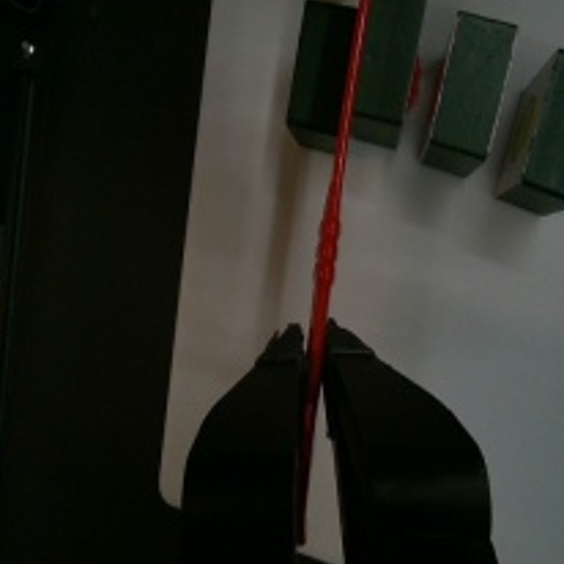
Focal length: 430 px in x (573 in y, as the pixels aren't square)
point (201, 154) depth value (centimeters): 20.7
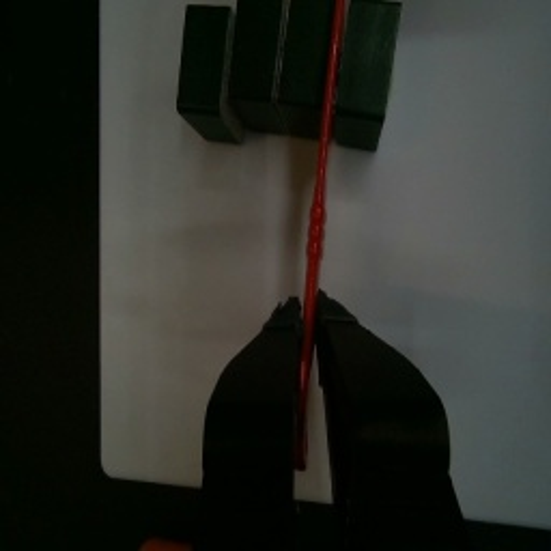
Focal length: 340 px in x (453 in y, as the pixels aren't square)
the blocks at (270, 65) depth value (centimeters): 13.6
